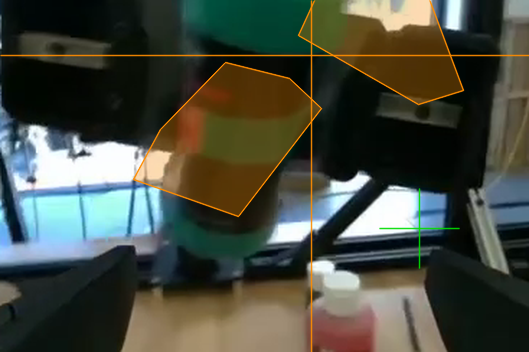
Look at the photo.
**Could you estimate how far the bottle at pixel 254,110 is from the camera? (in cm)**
The distance from the camera to the bottle at pixel 254,110 comes out to 9.1 cm.

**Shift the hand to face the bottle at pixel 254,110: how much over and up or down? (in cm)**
The alignment correction needed for the bottle at pixel 254,110 in the gripper's own frame is 0.7 cm to the left and 3.8 cm up.

